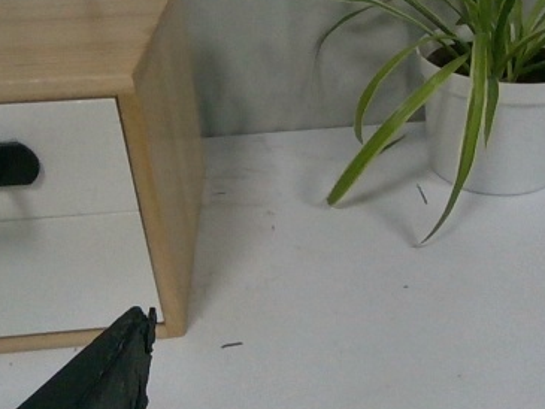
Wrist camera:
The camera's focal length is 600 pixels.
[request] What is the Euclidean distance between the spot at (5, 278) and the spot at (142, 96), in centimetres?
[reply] 17.0 cm
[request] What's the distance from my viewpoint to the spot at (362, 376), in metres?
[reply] 0.424 m
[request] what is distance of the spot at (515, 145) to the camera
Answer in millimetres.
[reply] 553 mm
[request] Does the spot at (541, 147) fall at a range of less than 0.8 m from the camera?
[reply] Yes
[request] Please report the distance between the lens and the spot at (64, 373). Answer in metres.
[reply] 0.085 m
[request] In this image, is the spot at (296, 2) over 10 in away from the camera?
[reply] Yes
